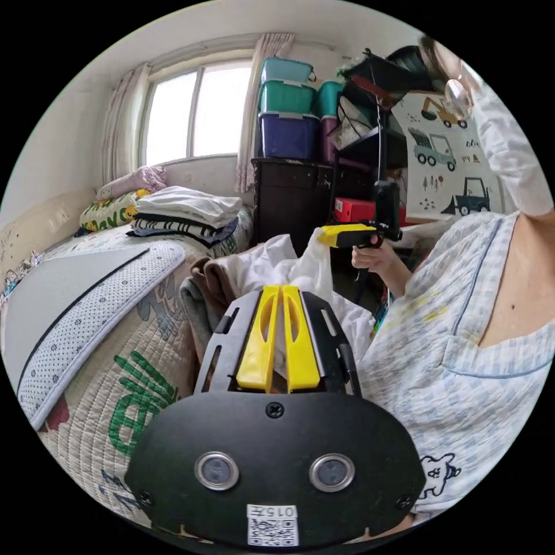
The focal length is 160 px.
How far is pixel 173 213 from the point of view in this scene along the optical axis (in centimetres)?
57.0

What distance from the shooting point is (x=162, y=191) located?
0.608 meters

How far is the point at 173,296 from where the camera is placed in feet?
1.214

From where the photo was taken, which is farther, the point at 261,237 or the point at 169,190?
the point at 261,237

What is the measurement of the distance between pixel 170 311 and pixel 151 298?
6.3 centimetres

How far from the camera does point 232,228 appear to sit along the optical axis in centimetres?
84.5

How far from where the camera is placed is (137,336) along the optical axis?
0.732ft

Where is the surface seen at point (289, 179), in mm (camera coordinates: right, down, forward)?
(88, -806, 1128)

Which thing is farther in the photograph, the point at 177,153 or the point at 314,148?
the point at 177,153

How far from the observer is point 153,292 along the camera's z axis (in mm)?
303

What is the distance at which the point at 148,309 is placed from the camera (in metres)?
0.276

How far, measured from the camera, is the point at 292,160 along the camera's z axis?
1.040m

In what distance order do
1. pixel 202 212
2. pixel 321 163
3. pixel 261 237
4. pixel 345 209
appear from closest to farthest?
pixel 202 212 → pixel 345 209 → pixel 321 163 → pixel 261 237

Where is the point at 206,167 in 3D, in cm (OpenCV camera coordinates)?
(-87.2, -138.5, 155.7)

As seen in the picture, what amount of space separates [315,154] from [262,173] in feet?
1.575

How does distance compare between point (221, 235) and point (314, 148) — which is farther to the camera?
point (314, 148)

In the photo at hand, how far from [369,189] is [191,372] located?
1.547 meters

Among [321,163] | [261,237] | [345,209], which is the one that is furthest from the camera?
[261,237]

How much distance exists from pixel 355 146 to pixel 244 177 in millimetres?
1197

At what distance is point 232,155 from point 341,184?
133.8 centimetres

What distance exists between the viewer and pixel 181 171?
1.539 meters

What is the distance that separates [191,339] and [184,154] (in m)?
2.451

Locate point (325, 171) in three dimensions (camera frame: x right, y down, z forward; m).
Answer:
(0.364, -0.850, 1.056)
